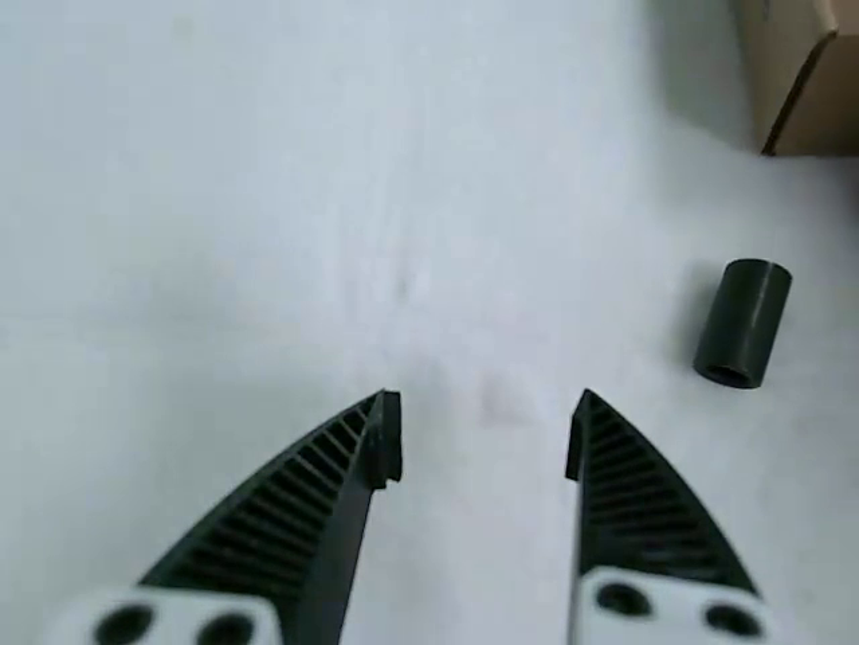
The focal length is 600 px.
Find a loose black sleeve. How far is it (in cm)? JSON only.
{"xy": [741, 324], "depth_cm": 16.4}
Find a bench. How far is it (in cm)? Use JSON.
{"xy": [270, 202], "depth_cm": 22.9}
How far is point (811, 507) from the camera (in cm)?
16.0
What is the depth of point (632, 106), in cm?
21.5
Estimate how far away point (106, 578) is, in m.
0.188
